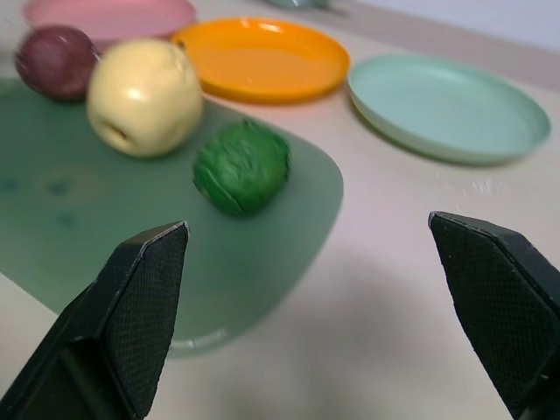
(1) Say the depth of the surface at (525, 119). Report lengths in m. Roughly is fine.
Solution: 0.34 meters
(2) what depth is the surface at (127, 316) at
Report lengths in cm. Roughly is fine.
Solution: 6 centimeters
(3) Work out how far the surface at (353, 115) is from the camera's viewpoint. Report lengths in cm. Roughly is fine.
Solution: 33 centimeters
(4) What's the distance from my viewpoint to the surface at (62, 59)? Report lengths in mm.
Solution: 260 millimeters
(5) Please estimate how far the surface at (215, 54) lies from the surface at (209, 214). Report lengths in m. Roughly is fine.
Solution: 0.26 meters
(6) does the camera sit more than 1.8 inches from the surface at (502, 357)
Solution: yes
